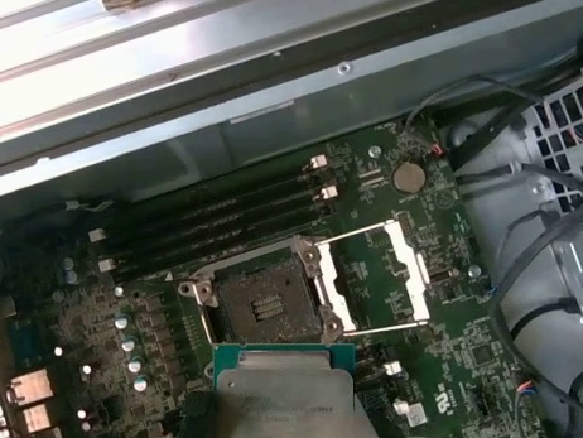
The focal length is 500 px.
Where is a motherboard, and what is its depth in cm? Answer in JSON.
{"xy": [337, 240], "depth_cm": 32.6}
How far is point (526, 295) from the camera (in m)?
0.333
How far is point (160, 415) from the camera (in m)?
0.321
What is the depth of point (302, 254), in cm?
31.9
